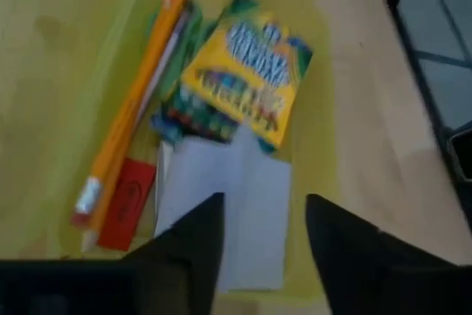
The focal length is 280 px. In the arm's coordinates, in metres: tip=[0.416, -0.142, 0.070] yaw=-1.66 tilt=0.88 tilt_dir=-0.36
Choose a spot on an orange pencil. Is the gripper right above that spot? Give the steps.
Orange pencil: at (121, 132)
Spot straight below the gripper: (235, 237)
Error right in the picture ≈ -0.064 m
Error up in the picture ≈ 0.045 m
Picture right, in the arm's axes = (cos(yaw), sin(yaw)) = (cos(-1.66), sin(-1.66)) = (-0.089, -0.996)
Picture up, in the arm's axes = (-sin(yaw), cos(yaw)) = (0.996, -0.089)
Move = error right * picture right + error up * picture up = -0.064 * (-0.089, -0.996) + 0.045 * (0.996, -0.089) = (0.051, 0.060) m
Goal = tip + move = (0.416, -0.142) + (0.051, 0.060) = (0.467, -0.082) m
Distance to move = sqrt(0.051^2 + 0.060^2) = 0.079 m
Lined up (within 0.02 m)? 0.079 >= 0.02, so no
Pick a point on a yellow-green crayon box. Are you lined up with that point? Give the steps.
Yellow-green crayon box: at (245, 71)
Spot straight below the gripper: (235, 237)
Error right in the picture ≈ -0.002 m
Error up in the picture ≈ 0.097 m
Picture right, in the arm's axes = (cos(yaw), sin(yaw)) = (cos(-1.66), sin(-1.66)) = (-0.089, -0.996)
Picture up, in the arm's axes = (-sin(yaw), cos(yaw)) = (0.996, -0.089)
Move = error right * picture right + error up * picture up = -0.002 * (-0.089, -0.996) + 0.097 * (0.996, -0.089) = (0.097, -0.007) m
Goal = tip + move = (0.416, -0.142) + (0.097, -0.007) = (0.513, -0.149) m
Distance to move = sqrt(0.097^2 + (-0.007)^2) = 0.097 m
Lined up (within 0.02 m)? 0.097 >= 0.02, so no
